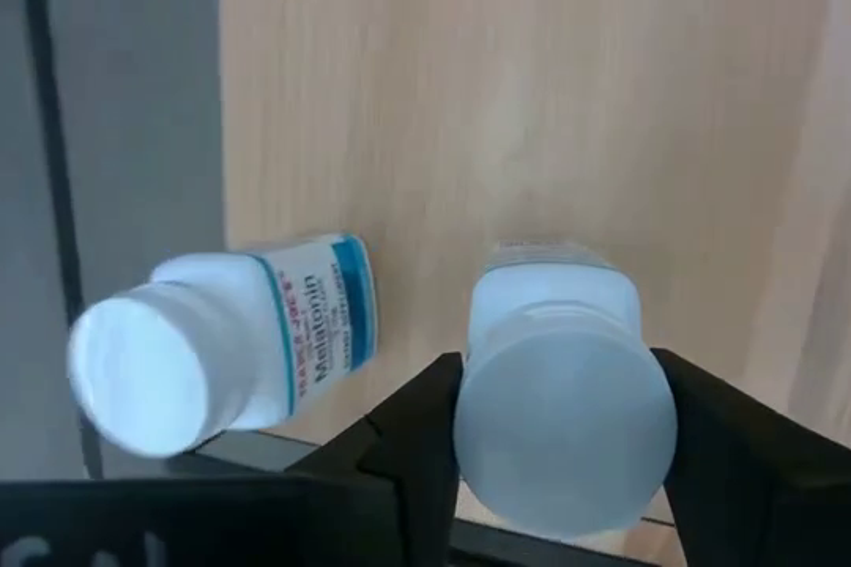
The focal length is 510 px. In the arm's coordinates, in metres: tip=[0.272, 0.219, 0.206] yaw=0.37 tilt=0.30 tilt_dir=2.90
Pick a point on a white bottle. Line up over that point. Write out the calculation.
White bottle: pixel (555, 392)
Spot straight below the gripper: (550, 377)
Error right in the picture: about 0.005 m
Error up in the picture: about 0.008 m, ignoring height (the point only appears below the landing spot because of the viewpoint)
Picture right, in the arm's axes = (cos(yaw), sin(yaw)) = (cos(0.37), sin(0.37)) = (0.932, 0.362)
Picture up, in the arm's axes = (-sin(yaw), cos(yaw)) = (-0.362, 0.932)
Move = error right * picture right + error up * picture up = 0.005 * (0.932, 0.362) + 0.008 * (-0.362, 0.932) = (0.002, 0.009) m
Target = tip + move = (0.272, 0.219) + (0.002, 0.009) = (0.274, 0.228) m
Length of the move = sqrt(0.002^2 + 0.009^2) = 0.009 m
Lined up already (within 0.02 m)? 0.009 < 0.02, so yes
